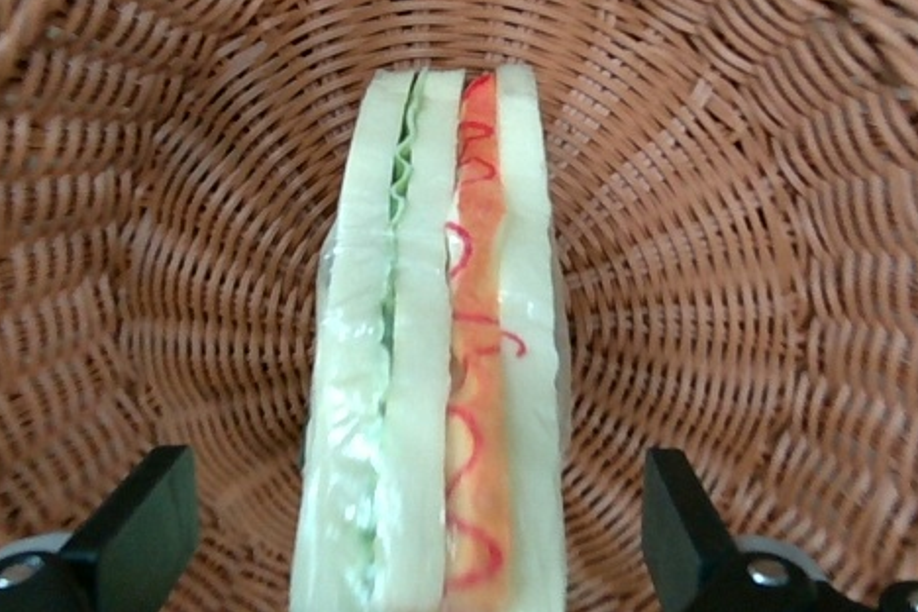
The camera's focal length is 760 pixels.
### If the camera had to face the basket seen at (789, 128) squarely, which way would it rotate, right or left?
right

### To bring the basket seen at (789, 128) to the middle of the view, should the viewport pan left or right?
right

